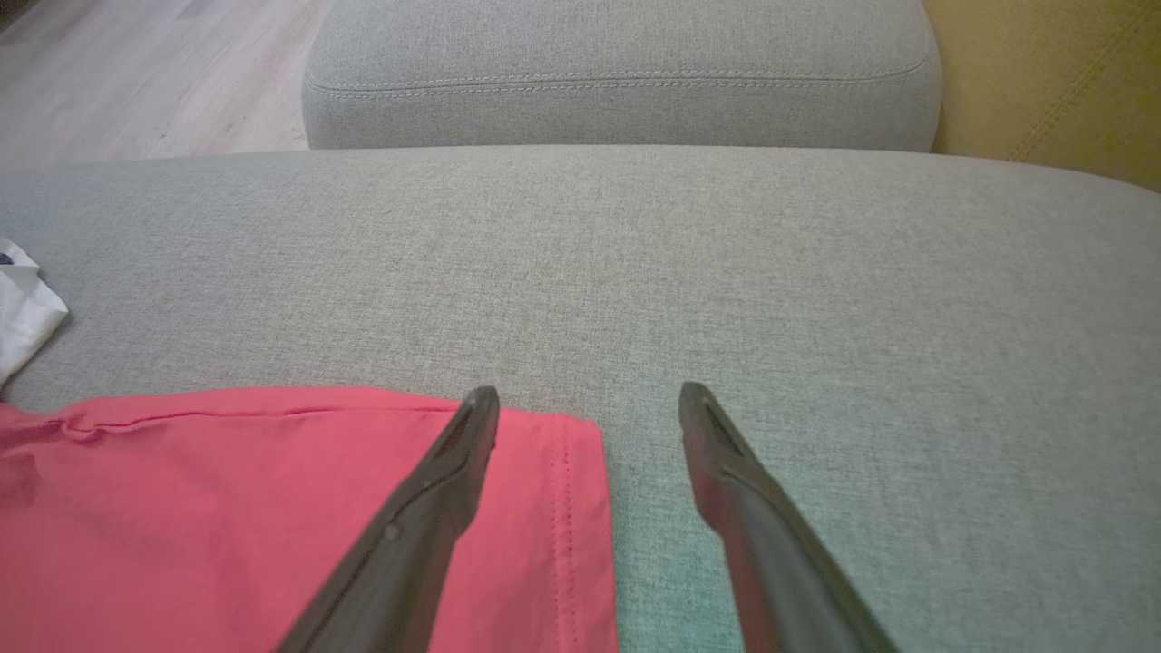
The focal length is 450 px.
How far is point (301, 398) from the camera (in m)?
0.163
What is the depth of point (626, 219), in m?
0.211
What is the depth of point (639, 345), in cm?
17.3
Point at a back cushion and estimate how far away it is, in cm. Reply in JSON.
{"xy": [618, 72], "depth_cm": 33.0}
